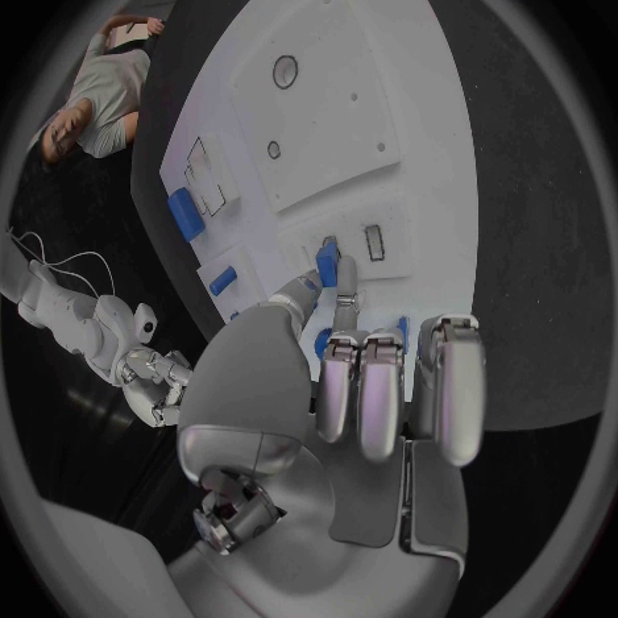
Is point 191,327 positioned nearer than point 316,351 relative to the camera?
No

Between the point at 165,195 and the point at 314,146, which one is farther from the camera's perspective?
the point at 165,195

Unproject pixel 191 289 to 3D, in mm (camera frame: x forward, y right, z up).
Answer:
(380, -285, 39)

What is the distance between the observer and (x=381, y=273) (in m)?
0.14

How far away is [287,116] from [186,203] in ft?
0.58

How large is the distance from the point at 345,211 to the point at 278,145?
0.226 feet

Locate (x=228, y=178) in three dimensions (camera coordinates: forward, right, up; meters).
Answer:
(0.159, -0.084, 0.110)

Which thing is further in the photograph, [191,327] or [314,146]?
[191,327]

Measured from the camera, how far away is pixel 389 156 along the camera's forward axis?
9.1cm

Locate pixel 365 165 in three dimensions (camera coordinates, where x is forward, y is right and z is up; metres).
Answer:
(0.101, 0.037, 0.076)

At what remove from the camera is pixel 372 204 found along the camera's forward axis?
0.375 feet

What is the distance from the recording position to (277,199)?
0.15 meters

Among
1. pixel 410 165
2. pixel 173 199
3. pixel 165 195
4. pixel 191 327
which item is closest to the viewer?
pixel 410 165

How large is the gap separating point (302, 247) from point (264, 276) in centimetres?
7.8

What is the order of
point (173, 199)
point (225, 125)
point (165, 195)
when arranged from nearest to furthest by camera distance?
point (225, 125) < point (173, 199) < point (165, 195)

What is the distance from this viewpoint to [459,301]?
0.12 m

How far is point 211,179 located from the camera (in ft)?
0.54

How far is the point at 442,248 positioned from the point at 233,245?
229 mm

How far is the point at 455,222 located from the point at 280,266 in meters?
0.17

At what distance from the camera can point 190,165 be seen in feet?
0.52

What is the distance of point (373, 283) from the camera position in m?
0.15

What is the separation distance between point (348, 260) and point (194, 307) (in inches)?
18.18

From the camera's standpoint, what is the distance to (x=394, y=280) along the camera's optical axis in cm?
14.2
